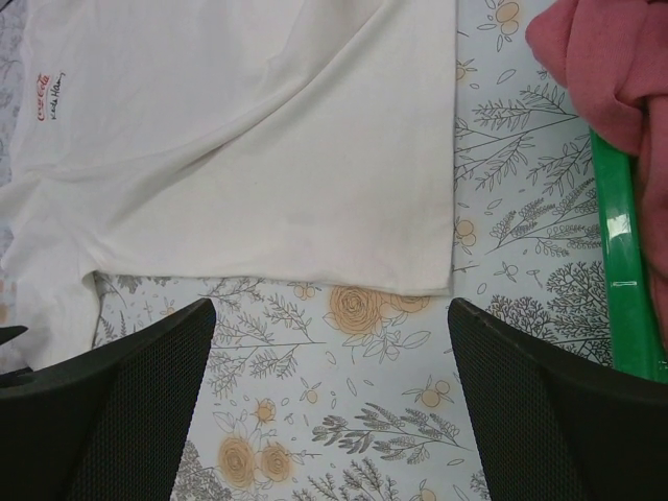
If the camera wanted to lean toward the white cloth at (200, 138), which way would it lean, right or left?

Left.

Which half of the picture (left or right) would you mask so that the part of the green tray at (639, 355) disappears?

Right.

